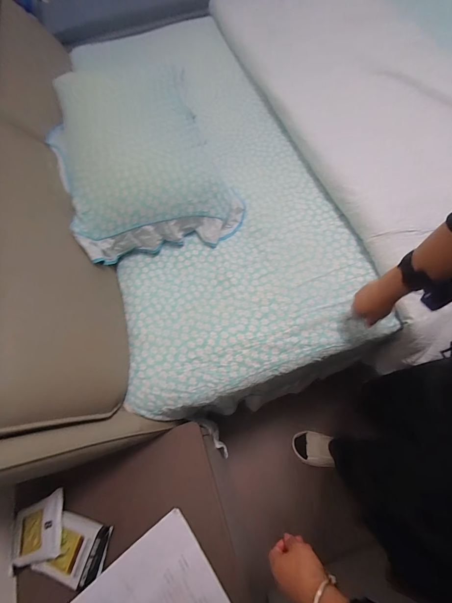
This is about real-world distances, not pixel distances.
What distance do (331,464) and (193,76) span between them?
1424 millimetres

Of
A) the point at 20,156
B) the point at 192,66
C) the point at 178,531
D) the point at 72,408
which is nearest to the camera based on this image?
the point at 72,408

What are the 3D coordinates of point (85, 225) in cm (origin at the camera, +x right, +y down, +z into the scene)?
(-31.7, -17.2, 63.4)

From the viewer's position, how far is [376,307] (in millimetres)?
506

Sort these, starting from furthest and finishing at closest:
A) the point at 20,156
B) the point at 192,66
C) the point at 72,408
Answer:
the point at 192,66
the point at 20,156
the point at 72,408

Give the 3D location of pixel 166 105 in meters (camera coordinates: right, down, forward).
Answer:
(-0.174, -0.571, 0.819)

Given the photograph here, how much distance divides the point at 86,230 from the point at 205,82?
0.731 metres

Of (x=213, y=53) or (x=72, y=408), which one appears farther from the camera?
(x=213, y=53)

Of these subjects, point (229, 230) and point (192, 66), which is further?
point (192, 66)

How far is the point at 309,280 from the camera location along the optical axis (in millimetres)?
661

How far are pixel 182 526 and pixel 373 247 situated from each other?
2.433 ft

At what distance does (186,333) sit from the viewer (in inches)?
24.78

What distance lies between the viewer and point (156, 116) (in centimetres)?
75.6

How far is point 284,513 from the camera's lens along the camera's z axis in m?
0.837

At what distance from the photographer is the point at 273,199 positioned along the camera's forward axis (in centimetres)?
77.2

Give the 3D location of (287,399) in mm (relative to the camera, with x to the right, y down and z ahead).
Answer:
(236, 374, 1074)

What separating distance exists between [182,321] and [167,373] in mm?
118

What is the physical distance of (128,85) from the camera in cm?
78.9

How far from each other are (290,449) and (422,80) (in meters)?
1.522

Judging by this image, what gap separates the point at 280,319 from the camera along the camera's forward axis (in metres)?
0.634

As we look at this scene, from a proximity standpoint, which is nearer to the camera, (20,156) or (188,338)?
(188,338)

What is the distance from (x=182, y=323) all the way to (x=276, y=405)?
0.630 meters

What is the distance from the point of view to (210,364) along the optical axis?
0.609m
